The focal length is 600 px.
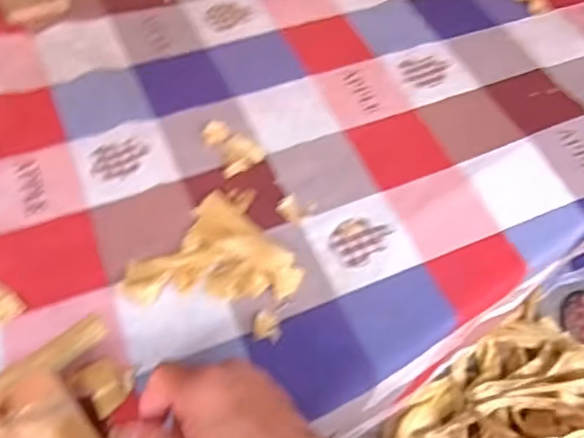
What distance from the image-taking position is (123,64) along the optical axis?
0.579 metres

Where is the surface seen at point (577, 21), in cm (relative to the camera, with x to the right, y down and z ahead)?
(32.7, -22.6, 67.1)

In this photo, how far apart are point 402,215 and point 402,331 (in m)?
0.106

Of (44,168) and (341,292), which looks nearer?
(341,292)

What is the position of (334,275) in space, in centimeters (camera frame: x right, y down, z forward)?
(3.4, 4.3, 46.5)

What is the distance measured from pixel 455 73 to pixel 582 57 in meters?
0.152

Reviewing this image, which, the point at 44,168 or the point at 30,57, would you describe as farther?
the point at 30,57

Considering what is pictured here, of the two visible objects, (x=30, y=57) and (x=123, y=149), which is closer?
(x=123, y=149)

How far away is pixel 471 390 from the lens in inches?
30.88

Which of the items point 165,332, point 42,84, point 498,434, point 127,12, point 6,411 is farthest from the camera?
point 498,434

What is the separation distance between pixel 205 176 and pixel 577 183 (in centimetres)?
32.9

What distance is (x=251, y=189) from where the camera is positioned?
501 millimetres

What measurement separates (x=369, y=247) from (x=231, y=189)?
124 millimetres

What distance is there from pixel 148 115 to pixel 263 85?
113 mm

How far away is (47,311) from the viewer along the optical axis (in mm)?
440

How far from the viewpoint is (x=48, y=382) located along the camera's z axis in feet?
1.164

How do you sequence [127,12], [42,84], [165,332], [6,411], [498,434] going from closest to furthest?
[6,411] → [165,332] → [42,84] → [127,12] → [498,434]

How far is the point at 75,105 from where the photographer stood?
21.48 inches

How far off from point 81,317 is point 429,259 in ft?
0.874

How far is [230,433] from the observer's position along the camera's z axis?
294 mm

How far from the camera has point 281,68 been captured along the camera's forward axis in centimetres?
59.2

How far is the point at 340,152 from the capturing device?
1.759ft

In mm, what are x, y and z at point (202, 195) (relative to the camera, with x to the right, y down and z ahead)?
(-74, -20, 502)
